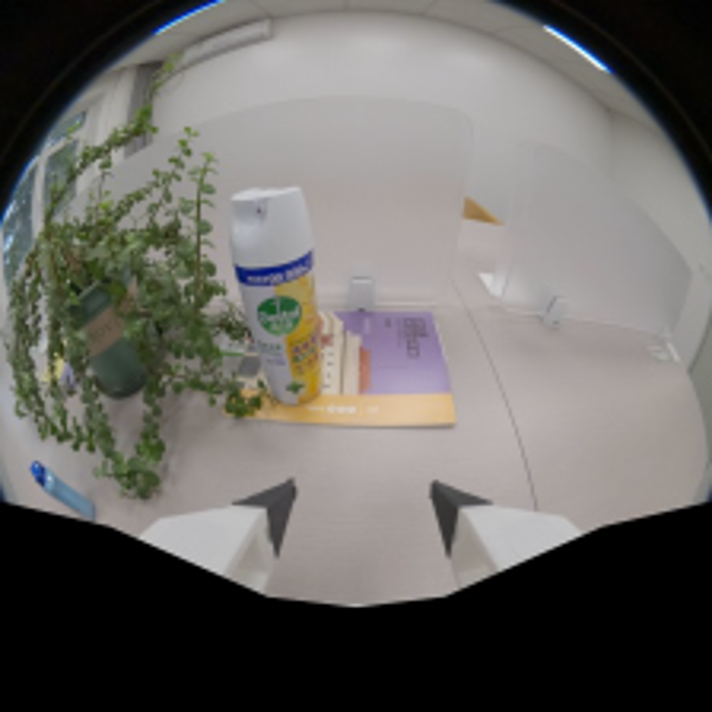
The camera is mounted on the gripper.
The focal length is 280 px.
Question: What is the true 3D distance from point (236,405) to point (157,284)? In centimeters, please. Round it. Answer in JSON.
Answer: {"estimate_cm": 15}

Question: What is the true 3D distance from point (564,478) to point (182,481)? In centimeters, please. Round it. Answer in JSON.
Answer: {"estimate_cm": 41}

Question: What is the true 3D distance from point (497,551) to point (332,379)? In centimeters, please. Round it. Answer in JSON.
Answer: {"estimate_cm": 27}

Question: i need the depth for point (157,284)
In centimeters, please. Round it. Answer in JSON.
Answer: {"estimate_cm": 20}

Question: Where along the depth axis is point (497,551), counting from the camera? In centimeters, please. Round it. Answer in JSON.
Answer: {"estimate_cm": 6}

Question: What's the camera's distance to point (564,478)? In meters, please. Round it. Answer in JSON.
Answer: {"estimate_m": 0.22}

